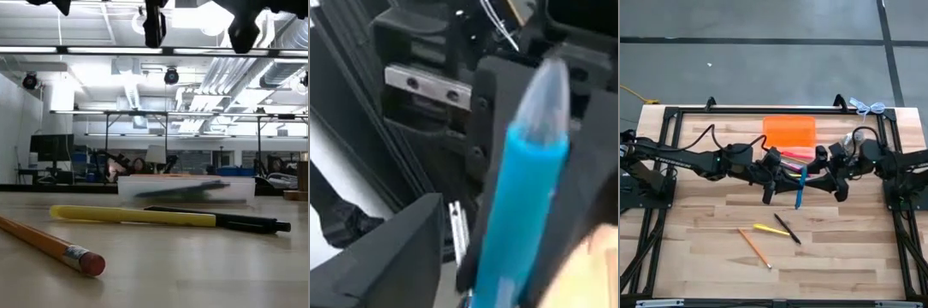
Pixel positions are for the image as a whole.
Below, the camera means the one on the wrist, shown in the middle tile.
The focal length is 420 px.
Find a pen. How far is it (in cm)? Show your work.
Location: (520, 207)
Opposite edges: (492, 209), (546, 221)
Size in the image = sqrt((546 - 492)^2 + (221 - 209)^2) = 55 px
Physical size ≈ 1.3 cm
Depth = focal length * physical size / size in the image = 420 * 1.3 / 55 = 9.9 cm
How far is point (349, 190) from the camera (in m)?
3.285
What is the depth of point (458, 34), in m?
0.186
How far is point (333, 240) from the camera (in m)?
0.797
